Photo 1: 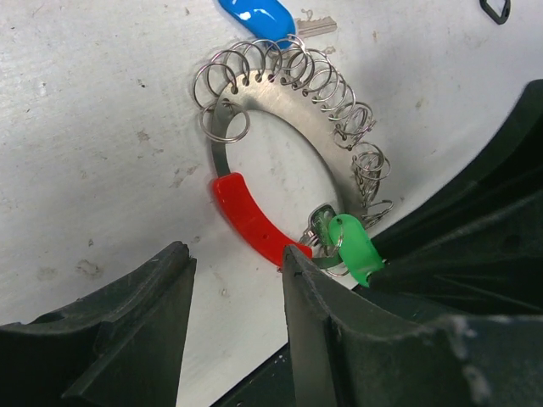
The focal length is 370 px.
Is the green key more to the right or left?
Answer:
Right.
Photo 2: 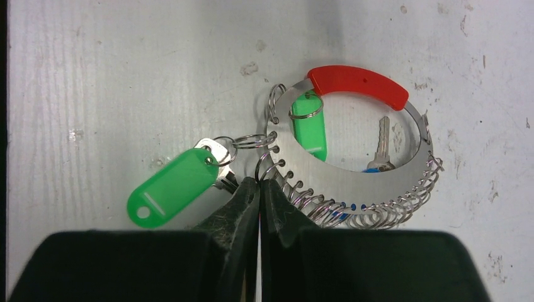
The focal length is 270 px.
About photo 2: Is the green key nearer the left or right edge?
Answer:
Left.
